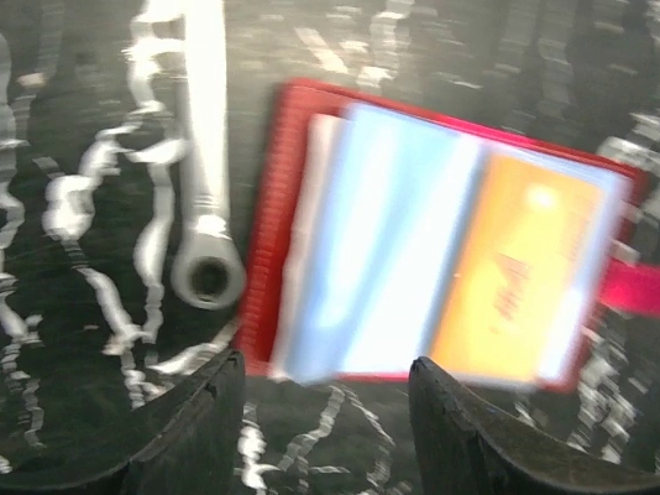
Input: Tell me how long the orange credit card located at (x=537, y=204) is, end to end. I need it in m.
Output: Approximately 0.089 meters.
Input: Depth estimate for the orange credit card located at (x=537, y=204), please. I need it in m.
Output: Approximately 0.209 meters.
